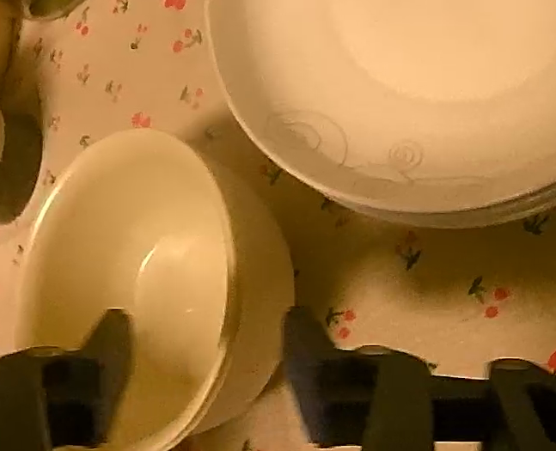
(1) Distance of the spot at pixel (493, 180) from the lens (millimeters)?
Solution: 167mm
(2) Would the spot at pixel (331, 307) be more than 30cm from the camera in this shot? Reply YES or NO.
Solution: NO
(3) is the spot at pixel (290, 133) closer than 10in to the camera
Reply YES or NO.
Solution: YES
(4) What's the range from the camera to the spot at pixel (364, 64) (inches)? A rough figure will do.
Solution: 8in
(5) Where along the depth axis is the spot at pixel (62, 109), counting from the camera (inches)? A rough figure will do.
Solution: 14in
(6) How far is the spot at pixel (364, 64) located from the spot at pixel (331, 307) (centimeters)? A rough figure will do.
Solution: 9cm
